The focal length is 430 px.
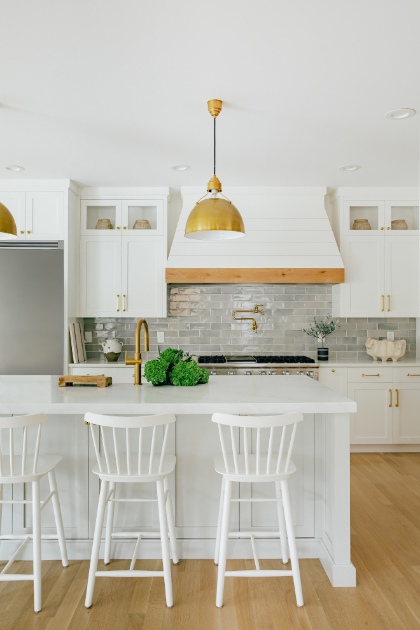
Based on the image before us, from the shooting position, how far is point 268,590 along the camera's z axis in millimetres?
2150

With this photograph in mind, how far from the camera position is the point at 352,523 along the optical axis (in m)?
2.86

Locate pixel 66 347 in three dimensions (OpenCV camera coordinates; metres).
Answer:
(-1.40, 0.31, 4.20)

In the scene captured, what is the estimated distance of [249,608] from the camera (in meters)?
2.00

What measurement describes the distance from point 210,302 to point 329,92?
268cm

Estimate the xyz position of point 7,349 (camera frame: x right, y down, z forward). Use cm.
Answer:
(-194, 33, 412)

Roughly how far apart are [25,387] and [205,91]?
6.76 feet

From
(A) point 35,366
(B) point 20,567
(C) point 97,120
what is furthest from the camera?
(A) point 35,366

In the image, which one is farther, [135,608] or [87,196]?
[87,196]

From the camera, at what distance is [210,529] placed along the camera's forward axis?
2.43 metres

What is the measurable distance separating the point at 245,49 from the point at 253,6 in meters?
0.30

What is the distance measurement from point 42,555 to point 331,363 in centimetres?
306

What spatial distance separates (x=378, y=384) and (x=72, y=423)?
3.12 metres

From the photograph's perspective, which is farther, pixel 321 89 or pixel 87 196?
pixel 87 196

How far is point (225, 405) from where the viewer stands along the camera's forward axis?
7.03 ft

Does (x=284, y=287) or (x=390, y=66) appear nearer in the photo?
(x=390, y=66)

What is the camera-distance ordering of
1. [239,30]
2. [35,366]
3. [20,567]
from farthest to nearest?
[35,366], [20,567], [239,30]

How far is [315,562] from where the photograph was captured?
238 centimetres

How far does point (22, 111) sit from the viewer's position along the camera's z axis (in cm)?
279

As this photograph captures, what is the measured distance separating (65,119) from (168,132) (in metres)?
0.70

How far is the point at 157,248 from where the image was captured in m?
4.48

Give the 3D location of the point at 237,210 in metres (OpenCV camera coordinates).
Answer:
(0.15, -0.58, 2.40)

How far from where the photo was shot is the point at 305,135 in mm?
3135
